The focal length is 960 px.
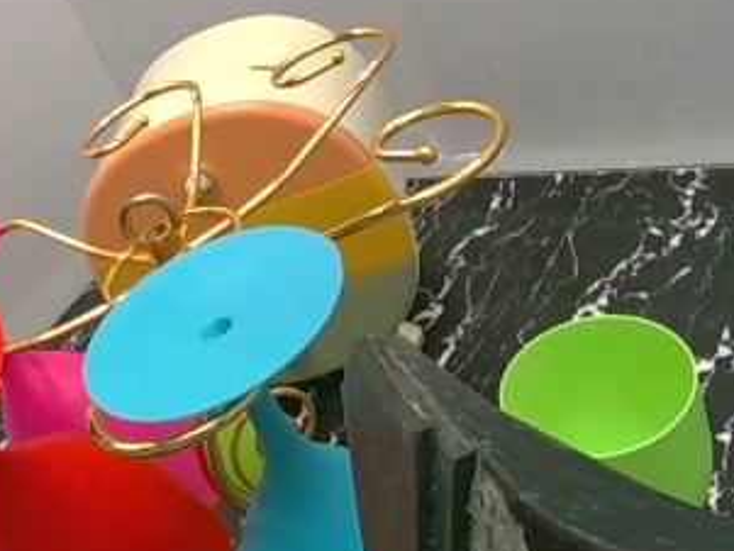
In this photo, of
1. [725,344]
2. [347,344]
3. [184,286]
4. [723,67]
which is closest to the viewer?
[184,286]

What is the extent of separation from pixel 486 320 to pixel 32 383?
1.376 feet

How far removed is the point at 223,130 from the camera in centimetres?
61.4

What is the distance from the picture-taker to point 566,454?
9.8 centimetres

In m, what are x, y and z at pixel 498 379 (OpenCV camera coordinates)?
(0.089, 0.072, 0.697)

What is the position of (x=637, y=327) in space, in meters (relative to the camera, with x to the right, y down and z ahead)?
(0.119, 0.023, 0.455)

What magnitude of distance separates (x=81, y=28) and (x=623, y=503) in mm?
1061

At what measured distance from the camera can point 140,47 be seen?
1033 millimetres

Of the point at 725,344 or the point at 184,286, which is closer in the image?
the point at 184,286

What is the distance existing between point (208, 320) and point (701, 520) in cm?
19.1

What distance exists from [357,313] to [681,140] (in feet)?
1.042

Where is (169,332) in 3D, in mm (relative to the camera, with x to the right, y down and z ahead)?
(-54, 16, 258)

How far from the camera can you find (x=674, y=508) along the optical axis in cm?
8.5

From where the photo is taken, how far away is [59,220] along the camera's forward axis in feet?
3.385

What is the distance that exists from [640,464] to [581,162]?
0.496m

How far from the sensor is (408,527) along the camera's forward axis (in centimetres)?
11.0

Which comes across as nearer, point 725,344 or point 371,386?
point 371,386

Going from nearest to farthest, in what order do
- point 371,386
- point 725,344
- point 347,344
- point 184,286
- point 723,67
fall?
point 371,386 < point 184,286 < point 725,344 < point 347,344 < point 723,67

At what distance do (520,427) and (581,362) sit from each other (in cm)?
37.8

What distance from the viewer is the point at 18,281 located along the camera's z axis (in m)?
0.989

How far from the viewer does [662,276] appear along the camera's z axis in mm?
718

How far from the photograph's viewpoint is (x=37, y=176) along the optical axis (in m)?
1.004
